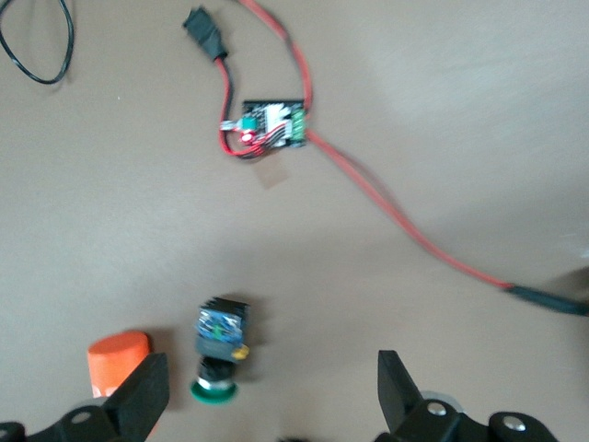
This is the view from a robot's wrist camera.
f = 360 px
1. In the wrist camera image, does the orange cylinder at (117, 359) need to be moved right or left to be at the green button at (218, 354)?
Right.
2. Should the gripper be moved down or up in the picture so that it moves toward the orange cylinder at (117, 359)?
Down.
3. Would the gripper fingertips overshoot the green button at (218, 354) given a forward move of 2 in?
No.
